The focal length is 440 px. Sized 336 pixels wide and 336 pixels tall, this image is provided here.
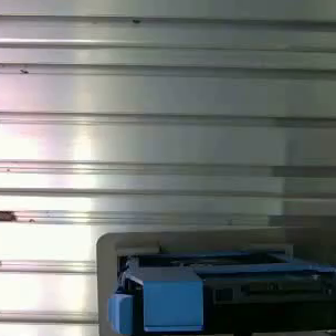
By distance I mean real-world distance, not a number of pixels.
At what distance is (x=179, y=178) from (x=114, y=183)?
53mm

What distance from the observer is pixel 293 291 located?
197mm

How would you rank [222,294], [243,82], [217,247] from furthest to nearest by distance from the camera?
1. [243,82]
2. [217,247]
3. [222,294]

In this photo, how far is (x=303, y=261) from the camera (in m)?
0.250

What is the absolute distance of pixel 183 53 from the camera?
0.368m

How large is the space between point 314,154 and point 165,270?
19.6 centimetres

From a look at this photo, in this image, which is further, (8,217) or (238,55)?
(238,55)

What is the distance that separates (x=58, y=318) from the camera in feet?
1.110

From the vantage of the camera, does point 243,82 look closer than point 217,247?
No

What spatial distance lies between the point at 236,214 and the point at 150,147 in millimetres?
88

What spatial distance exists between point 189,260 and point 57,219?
0.375 feet

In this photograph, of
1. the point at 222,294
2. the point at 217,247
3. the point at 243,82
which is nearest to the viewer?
the point at 222,294

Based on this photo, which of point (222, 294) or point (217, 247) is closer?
point (222, 294)

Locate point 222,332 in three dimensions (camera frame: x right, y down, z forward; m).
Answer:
(0.024, 0.073, 0.192)

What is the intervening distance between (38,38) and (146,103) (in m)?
0.104

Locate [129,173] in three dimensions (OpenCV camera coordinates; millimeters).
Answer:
(-31, 5, 355)

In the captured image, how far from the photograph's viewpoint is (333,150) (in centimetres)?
36.7

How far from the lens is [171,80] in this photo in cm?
36.5

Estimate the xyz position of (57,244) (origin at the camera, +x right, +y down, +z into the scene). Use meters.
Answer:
(-0.089, 0.062, 0.345)

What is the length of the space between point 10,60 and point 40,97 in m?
0.040

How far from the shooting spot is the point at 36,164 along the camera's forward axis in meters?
0.351

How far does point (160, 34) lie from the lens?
369 mm

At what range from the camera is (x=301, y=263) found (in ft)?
0.808
